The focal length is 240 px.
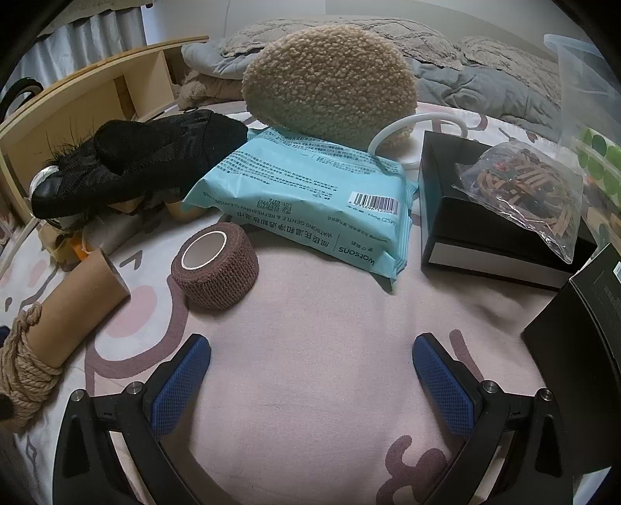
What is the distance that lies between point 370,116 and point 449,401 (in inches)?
6.85

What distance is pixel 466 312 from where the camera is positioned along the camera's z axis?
0.10 metres

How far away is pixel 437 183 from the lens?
0.10 meters

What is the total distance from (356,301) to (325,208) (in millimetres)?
50

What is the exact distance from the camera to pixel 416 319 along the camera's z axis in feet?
0.34

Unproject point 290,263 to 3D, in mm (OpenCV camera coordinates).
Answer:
(-13, -2, 136)

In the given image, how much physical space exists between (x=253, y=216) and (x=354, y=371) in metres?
0.10

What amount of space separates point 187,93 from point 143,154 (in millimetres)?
641

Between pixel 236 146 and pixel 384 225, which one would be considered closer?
pixel 384 225

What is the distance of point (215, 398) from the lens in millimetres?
88

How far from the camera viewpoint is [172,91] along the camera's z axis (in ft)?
2.01

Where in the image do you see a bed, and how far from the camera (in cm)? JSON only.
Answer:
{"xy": [311, 389], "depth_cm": 8.9}

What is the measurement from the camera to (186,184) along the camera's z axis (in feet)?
0.52

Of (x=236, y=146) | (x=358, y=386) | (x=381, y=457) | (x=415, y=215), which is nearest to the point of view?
(x=381, y=457)

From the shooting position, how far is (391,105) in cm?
13.7

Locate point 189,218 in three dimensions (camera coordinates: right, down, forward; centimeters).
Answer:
(-10.5, -4.2, 18.2)

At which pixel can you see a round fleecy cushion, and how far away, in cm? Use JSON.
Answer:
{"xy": [330, 82], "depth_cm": 13.1}

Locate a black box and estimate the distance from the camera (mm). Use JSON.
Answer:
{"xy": [485, 218], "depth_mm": 85}

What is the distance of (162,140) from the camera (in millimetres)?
135

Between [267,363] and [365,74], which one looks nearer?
[267,363]
